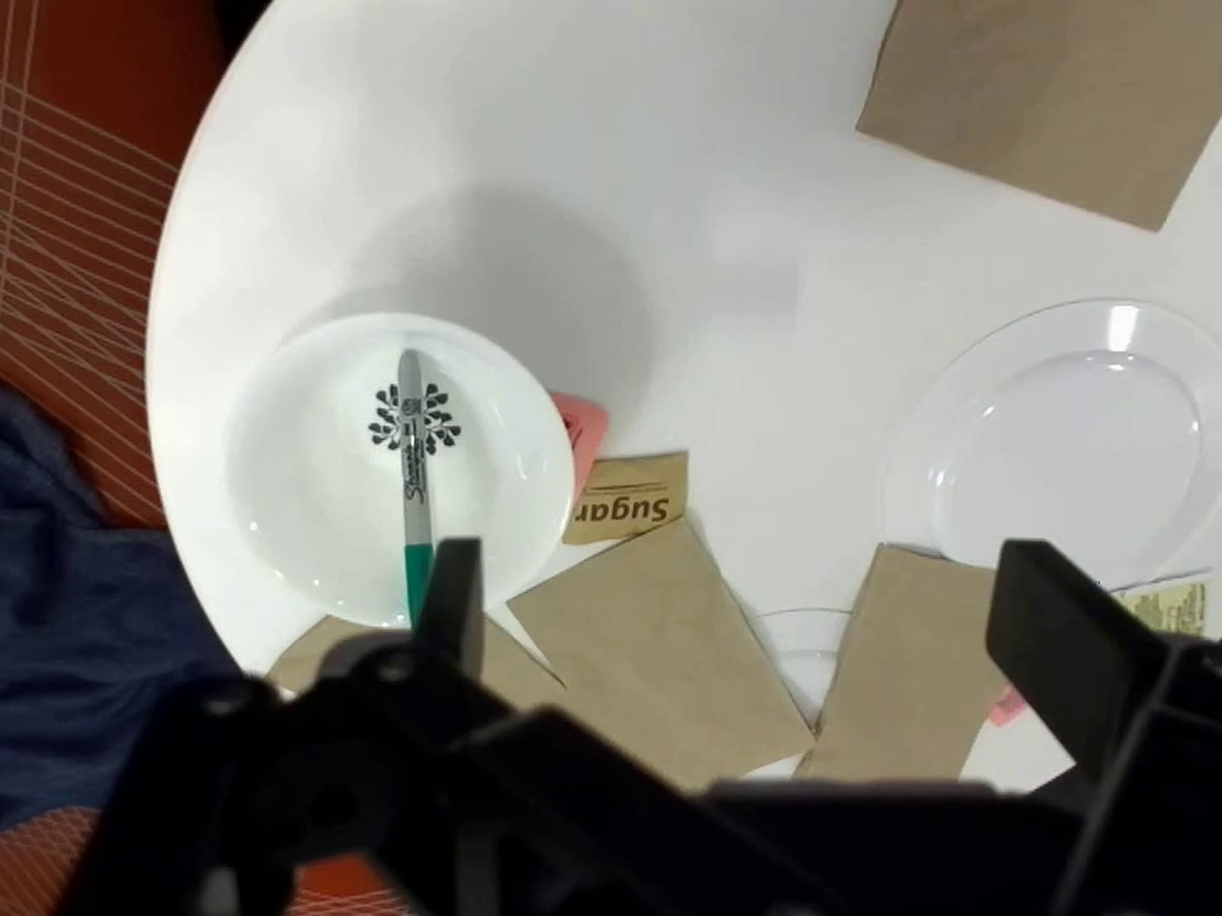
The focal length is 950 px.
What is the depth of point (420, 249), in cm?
42.4
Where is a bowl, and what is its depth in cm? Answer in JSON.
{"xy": [305, 476], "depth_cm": 44.0}
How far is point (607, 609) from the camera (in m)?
0.510
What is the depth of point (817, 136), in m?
0.411
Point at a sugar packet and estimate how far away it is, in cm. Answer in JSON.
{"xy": [632, 498], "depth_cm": 47.8}
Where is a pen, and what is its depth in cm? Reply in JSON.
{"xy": [414, 476], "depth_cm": 44.2}
